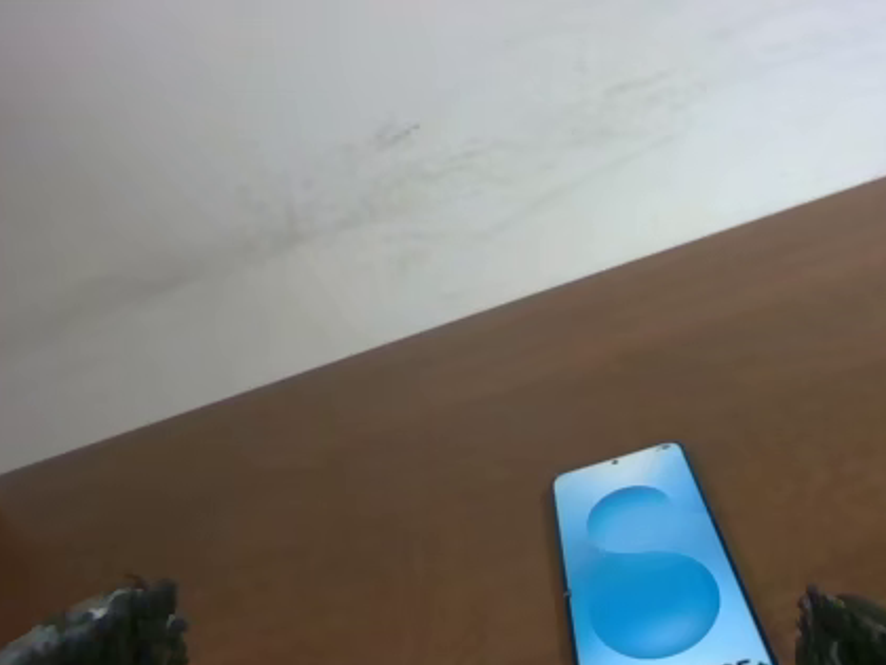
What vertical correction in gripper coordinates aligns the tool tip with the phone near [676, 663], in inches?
5.7 down
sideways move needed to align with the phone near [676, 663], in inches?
2.7 to the right
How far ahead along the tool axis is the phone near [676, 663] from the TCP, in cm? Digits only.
12.2
